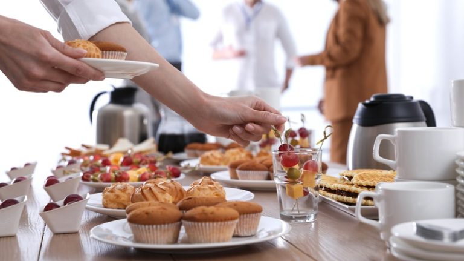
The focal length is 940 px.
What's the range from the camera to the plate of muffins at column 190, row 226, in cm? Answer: 110.9 centimeters.
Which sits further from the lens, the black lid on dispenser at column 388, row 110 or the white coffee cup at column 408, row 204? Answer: The black lid on dispenser.
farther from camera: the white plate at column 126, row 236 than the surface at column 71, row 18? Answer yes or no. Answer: No.
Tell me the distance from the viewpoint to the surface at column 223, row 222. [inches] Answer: 43.5 inches.
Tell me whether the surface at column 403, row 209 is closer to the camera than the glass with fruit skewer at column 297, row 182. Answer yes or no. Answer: Yes.
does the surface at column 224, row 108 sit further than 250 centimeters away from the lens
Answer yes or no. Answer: No.
